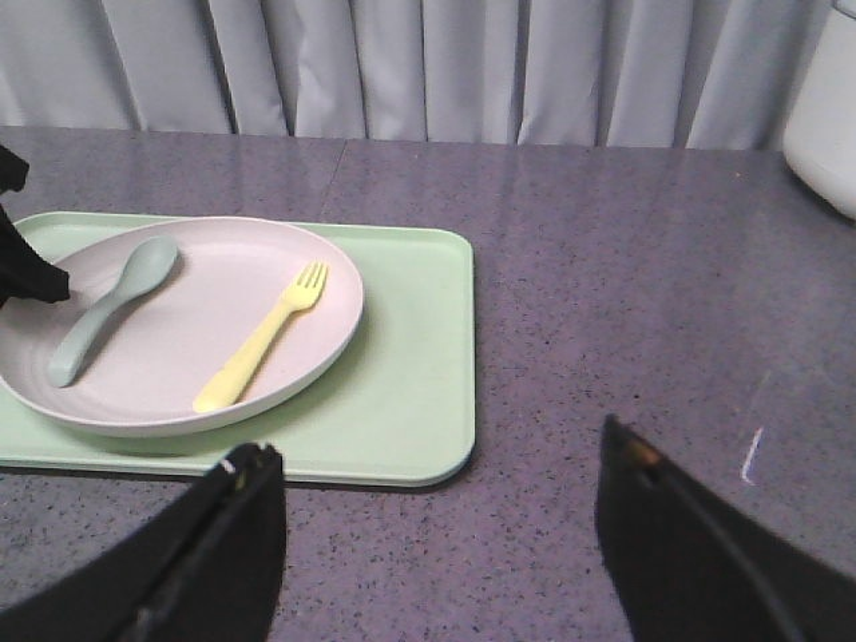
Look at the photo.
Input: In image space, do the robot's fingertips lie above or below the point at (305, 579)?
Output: above
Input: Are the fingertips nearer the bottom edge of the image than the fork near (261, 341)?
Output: yes
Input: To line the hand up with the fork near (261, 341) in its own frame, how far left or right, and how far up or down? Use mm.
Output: 109 mm to the left / 98 mm down
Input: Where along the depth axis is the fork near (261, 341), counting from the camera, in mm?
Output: around 421 mm
